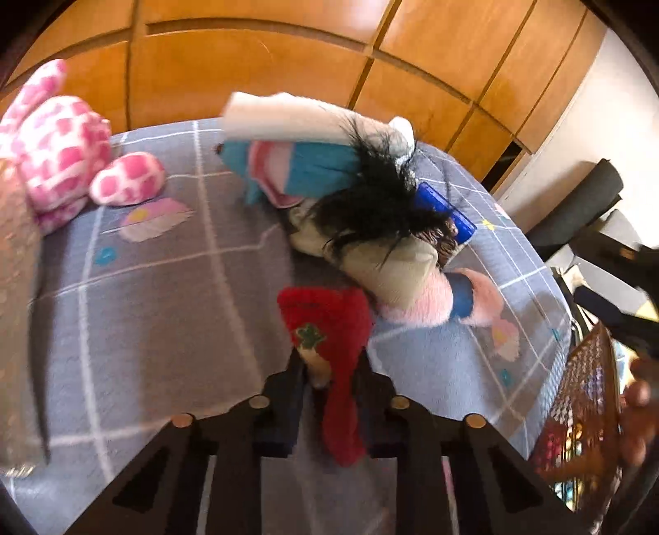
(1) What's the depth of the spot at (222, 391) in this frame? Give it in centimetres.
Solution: 11.7 centimetres
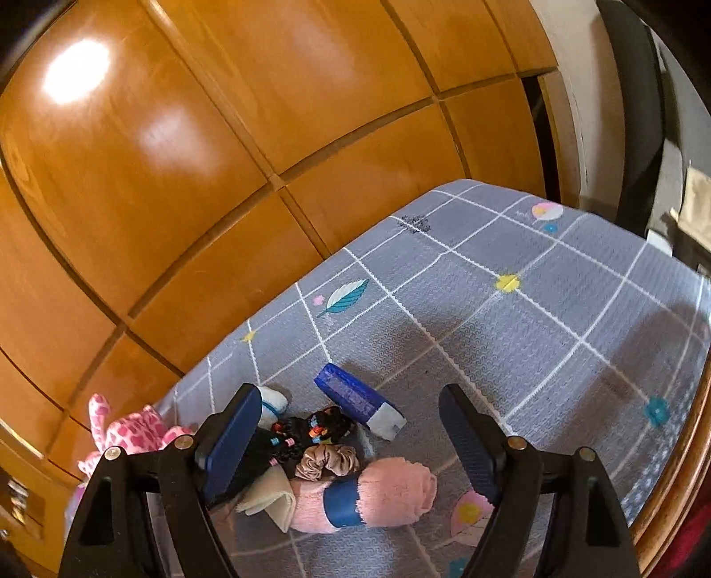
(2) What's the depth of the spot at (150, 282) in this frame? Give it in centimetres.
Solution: 37.5 centimetres
